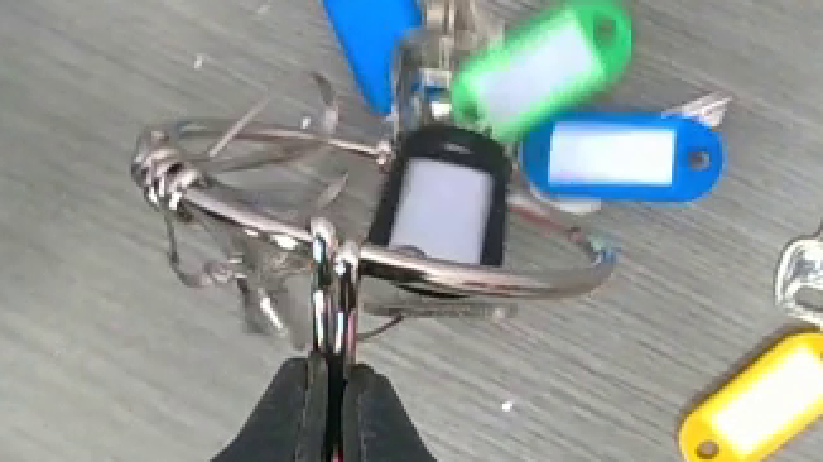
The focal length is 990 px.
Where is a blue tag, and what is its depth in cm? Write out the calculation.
Position in the image: (374, 8)
Endpoints: (340, 38), (416, 5)
Size in the image = √((416 - 340)² + (38 - 5)²) = 83 px
Physical size ≈ 2.1 cm
Depth = focal length × physical size / size in the image = 990 × 2.1 / 83 = 25.0 cm
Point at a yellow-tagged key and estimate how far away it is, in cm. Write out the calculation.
Position in the image: (799, 379)
Endpoints: (739, 372), (792, 436)
Size in the image = √((792 - 739)² + (436 - 372)²) = 83 px
Physical size ≈ 2.1 cm
Depth = focal length × physical size / size in the image = 990 × 2.1 / 83 = 25.0 cm
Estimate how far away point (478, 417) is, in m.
0.272
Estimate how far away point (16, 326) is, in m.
0.298
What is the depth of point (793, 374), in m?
0.247
